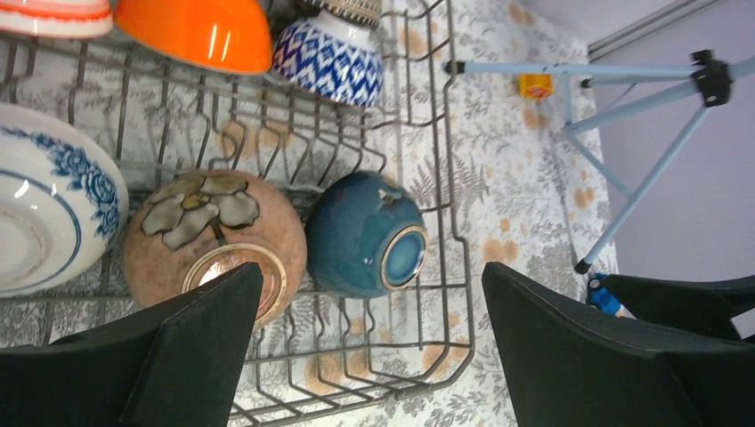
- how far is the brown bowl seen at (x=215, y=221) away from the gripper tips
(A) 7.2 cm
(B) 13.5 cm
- (B) 13.5 cm
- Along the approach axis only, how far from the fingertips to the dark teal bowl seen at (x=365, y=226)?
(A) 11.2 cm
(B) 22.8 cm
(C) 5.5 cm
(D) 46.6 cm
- (A) 11.2 cm
